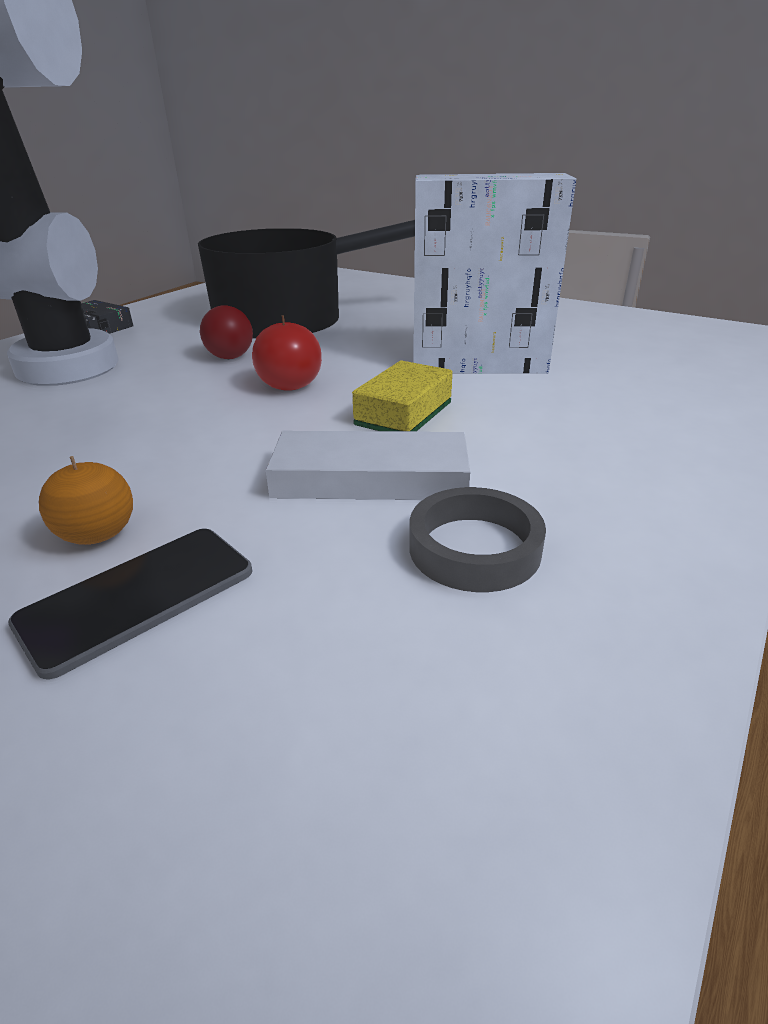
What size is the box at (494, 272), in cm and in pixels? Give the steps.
Physical span ≈ 21.1 cm
Endpoints: (493, 372), (495, 174)
Span in the image = √((495 − 493)² + (372 − 174)²) = 198 px
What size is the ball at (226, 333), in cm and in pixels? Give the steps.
Physical span ≈ 6.3 cm
Endpoints: (226, 306), (226, 358)
Span in the image = 358 − 306 = 52 px
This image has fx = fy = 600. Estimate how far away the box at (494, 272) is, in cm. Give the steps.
Depth = focal length × physical span ÷ span in the image = 600 × 21.1 ÷ 198 = 63.9 cm
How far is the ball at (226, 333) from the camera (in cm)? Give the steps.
Depth = focal length × physical span ÷ span in the image = 600 × 6.3 ÷ 52 = 72.7 cm
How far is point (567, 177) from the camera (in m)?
0.63
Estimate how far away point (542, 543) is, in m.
0.42
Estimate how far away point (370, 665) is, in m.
0.36
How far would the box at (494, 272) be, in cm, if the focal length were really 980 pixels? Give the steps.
Depth = focal length × physical span ÷ span in the image = 980 × 21.1 ÷ 198 = 104.4 cm
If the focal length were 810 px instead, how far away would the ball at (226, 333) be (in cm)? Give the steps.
Depth = focal length × physical span ÷ span in the image = 810 × 6.3 ÷ 52 = 98.1 cm
